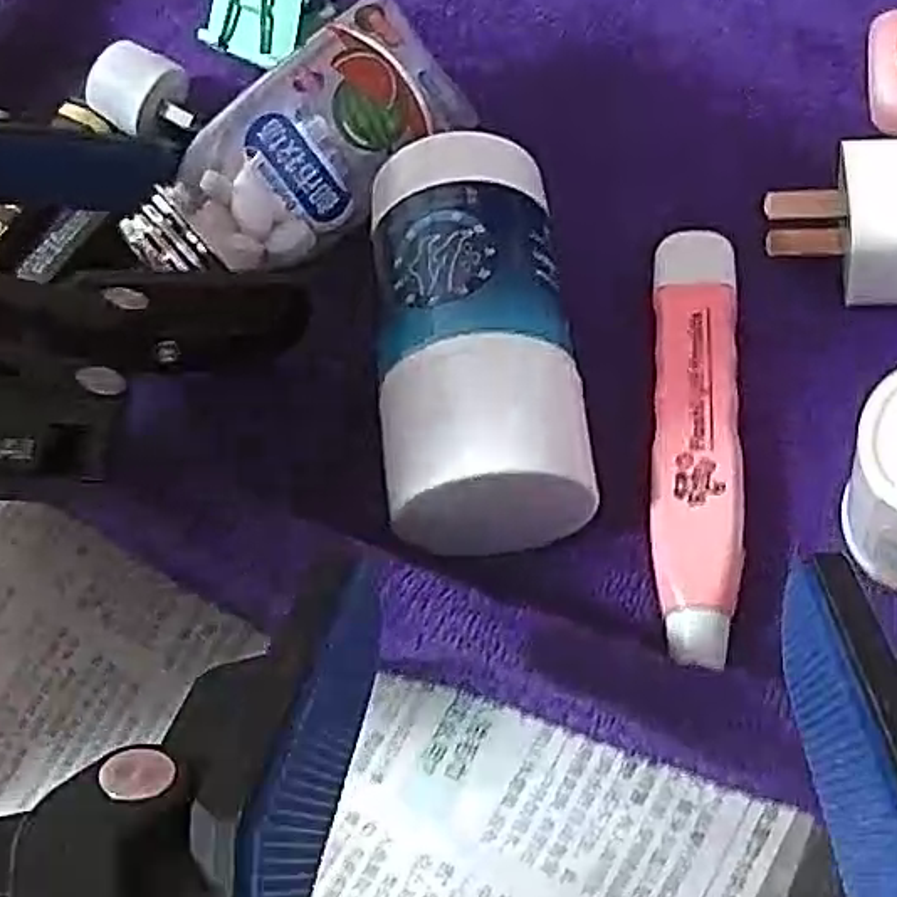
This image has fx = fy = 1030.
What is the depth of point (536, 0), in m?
0.267
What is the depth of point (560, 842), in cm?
15.9
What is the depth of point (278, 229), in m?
0.215
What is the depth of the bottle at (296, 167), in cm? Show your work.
True size ≈ 3.8 cm
Edge pixels: (238, 97), (348, 231)
Apparent size = √((348 − 238)² + (231 − 97)²) = 173 px
Distance = focal length × true size / apparent size = 1030 × 3.8 / 173 = 22.6 cm
